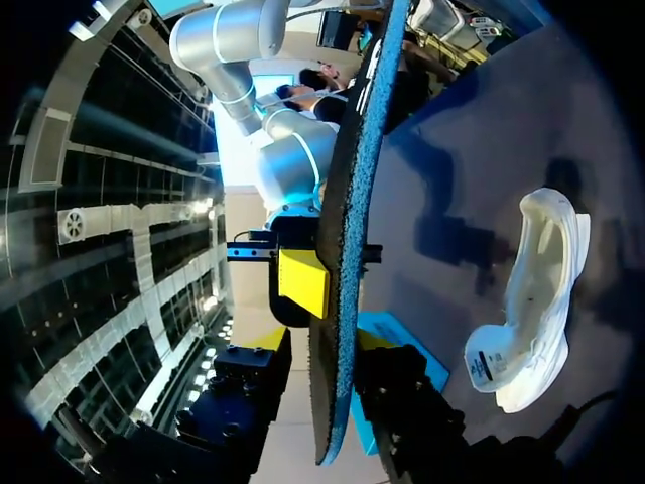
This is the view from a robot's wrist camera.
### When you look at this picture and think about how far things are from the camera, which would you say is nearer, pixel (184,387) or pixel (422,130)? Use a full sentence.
In this photo, of pixel (184,387) and pixel (422,130), the one closer to the camera is pixel (422,130).

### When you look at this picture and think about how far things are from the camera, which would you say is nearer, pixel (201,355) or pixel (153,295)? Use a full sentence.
In this photo, of pixel (201,355) and pixel (153,295), the one closer to the camera is pixel (153,295).

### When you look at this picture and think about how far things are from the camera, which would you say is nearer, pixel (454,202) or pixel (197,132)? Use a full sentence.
In this photo, of pixel (454,202) and pixel (197,132), the one closer to the camera is pixel (454,202).

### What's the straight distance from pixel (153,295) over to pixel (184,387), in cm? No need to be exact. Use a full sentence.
Measured in 3D, the distance from pixel (153,295) to pixel (184,387) is 264 cm.

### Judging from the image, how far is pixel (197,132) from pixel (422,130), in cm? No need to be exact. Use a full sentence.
Pixel (422,130) lies at a distance from pixel (197,132) of about 731 cm.

